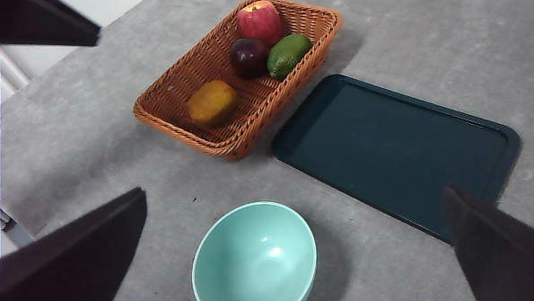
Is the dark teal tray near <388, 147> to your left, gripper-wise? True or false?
False.
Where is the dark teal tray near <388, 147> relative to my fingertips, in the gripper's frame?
0.114 m to the right, 0.159 m down, 0.337 m forward.
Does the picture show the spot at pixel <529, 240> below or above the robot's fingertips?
Below.
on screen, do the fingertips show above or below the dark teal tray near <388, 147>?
Below.
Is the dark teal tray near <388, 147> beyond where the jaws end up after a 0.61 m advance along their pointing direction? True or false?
False.
